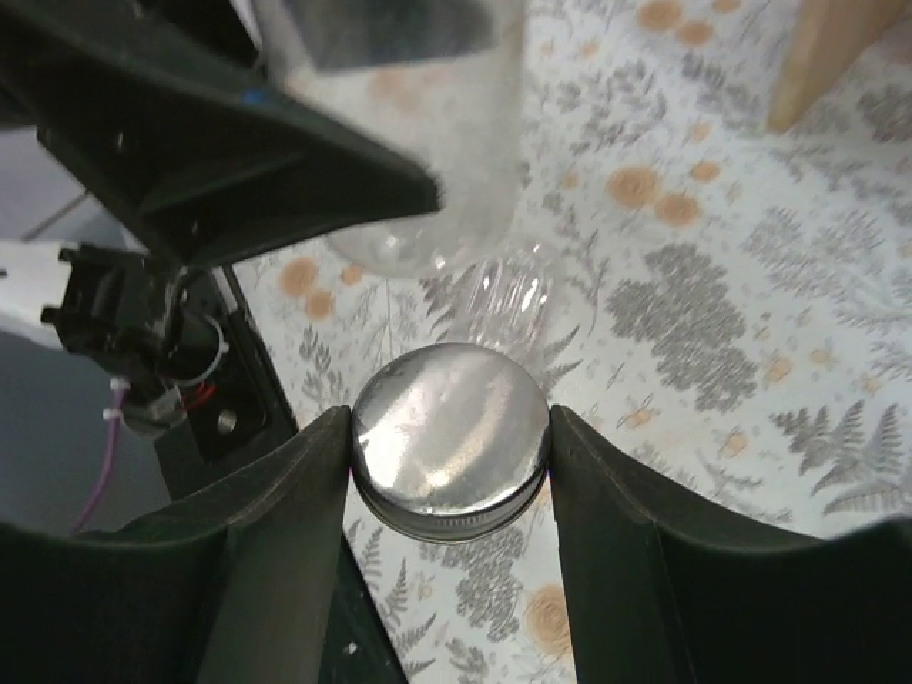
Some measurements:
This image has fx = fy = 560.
Input: What does the silver cap near 451,419 measure across?
1) 2.5 cm
2) 4.8 cm
3) 16.9 cm
4) 9.0 cm
Output: 2
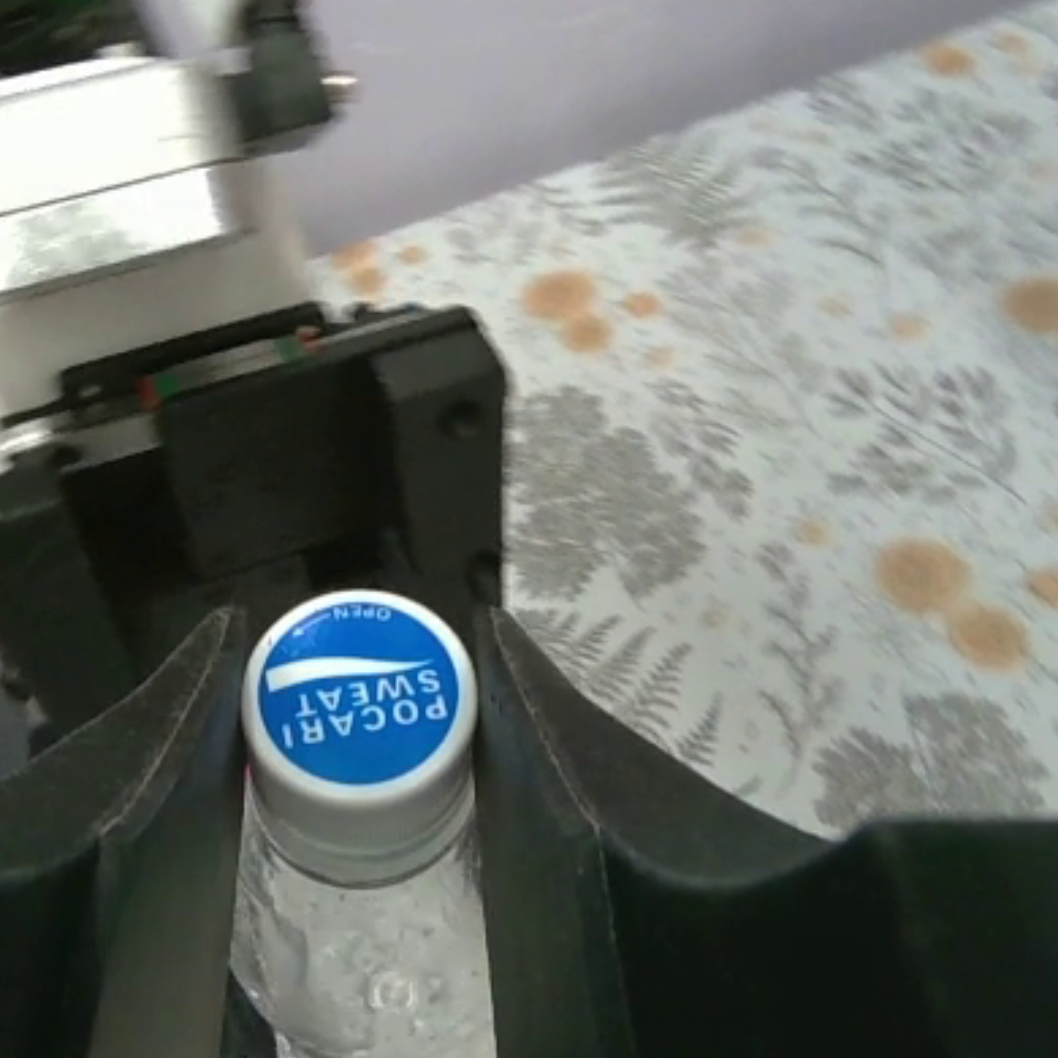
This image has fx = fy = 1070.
Input: What does the cap near 359,687 measure across?
1) 5.5 cm
2) 2.6 cm
Output: 2
